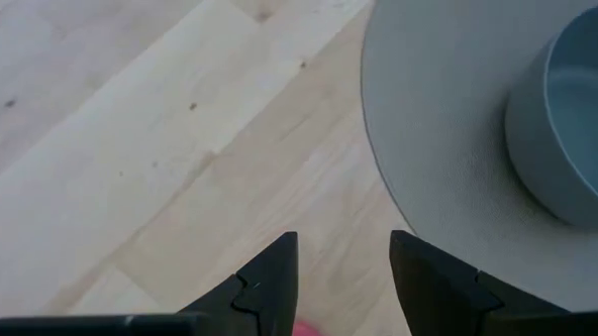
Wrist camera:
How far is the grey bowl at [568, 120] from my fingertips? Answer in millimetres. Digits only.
243

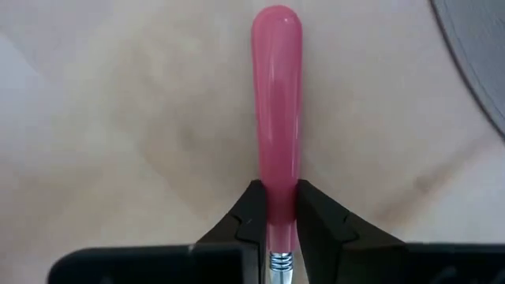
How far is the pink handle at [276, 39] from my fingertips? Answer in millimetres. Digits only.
59

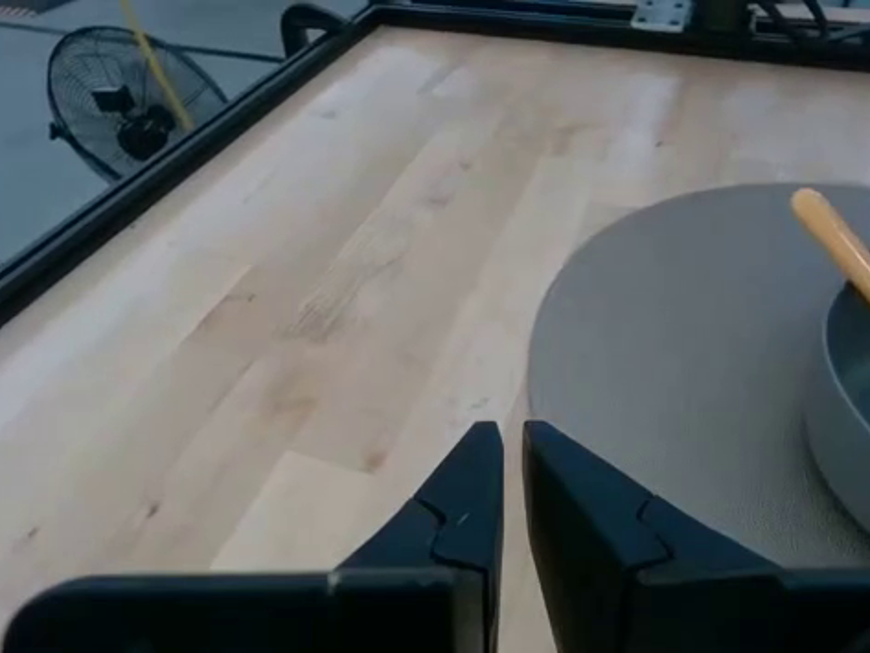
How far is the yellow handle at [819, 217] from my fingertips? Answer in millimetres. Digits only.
223

